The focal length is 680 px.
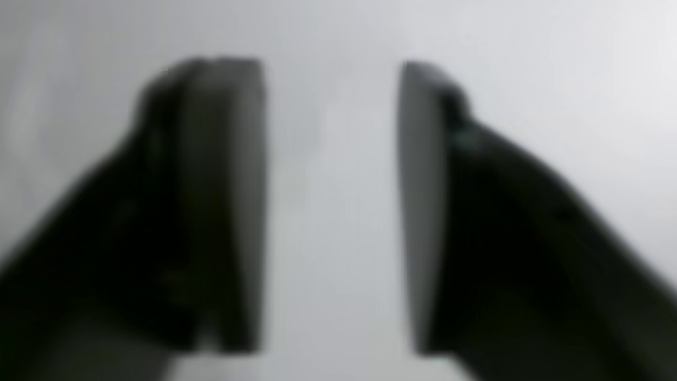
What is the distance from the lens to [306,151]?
0.21 metres

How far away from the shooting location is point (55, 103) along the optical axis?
207 millimetres

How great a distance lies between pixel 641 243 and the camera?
0.737 feet

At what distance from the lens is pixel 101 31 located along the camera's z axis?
0.21 m

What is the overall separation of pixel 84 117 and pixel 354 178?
0.281ft

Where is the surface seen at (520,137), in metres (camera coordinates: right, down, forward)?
(0.060, -0.018, 0.224)

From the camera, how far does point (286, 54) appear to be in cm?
21.8

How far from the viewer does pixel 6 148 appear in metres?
0.20

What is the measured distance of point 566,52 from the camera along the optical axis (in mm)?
229

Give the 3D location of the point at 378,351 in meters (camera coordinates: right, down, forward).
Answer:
(0.012, 0.049, 0.212)

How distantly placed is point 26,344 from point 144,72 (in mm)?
159

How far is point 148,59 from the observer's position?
212mm

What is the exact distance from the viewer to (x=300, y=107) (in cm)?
21.7

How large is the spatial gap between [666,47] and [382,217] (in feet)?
0.38

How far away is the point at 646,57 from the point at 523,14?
0.148 ft

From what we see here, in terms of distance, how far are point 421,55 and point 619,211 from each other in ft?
0.27

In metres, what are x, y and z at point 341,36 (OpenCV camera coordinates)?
(0.001, -0.050, 0.221)
